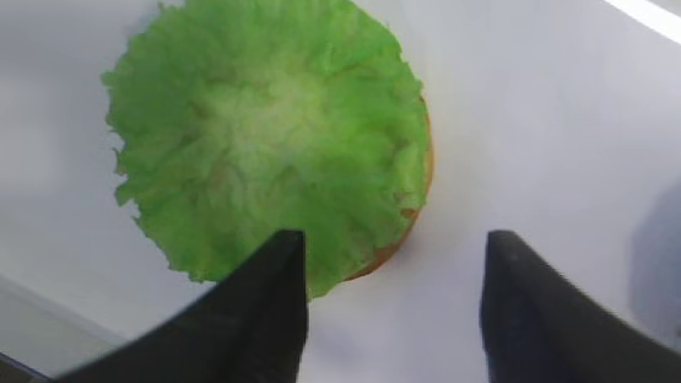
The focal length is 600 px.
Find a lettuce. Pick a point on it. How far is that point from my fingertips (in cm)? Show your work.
Where the fingertips would meet: pixel (393, 274), depth ~ 12.2 cm
Lettuce: pixel (268, 112), depth ~ 21.6 cm
Forward = object depth - fingertip depth = 21.6 - 12.2 = 9.4 cm
Right of the fingertips ~ -4.6 cm
Down from the fingertips ~ -3.9 cm
Distance = sqrt(forward**2 + right**2 + down**2) = sqrt(9.4**2 + (-4.6)**2 + (-3.9)**2) = 11.2 cm
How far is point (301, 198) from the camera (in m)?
0.22
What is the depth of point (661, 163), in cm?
22.2
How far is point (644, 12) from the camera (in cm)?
21.3
